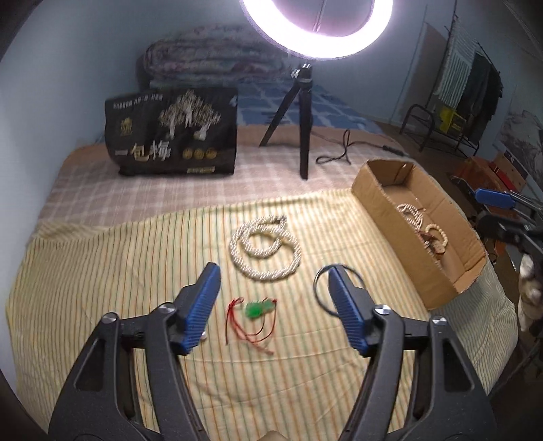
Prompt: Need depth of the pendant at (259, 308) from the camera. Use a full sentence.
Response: The pendant at (259, 308) is at a depth of 8.1 inches.

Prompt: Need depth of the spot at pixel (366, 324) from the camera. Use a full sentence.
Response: The spot at pixel (366, 324) is at a depth of 2.6 inches.

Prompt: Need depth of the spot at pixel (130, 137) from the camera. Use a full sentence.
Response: The spot at pixel (130, 137) is at a depth of 10.7 inches.

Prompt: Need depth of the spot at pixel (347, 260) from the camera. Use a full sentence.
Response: The spot at pixel (347, 260) is at a depth of 10.3 inches.

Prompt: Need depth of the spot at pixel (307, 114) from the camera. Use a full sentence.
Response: The spot at pixel (307, 114) is at a depth of 12.9 inches.

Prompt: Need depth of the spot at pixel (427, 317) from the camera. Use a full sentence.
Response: The spot at pixel (427, 317) is at a depth of 8.1 inches.

